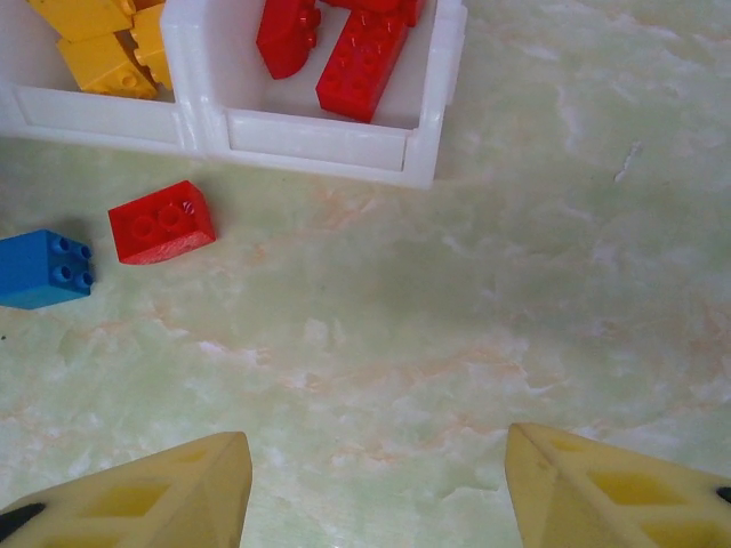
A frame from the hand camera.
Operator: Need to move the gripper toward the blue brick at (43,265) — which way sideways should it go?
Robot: Left.
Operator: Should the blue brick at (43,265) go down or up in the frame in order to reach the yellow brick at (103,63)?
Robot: Up.
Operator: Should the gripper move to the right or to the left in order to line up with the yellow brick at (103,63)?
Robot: Left.
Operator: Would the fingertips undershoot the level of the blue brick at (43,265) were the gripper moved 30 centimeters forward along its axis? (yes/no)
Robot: No.
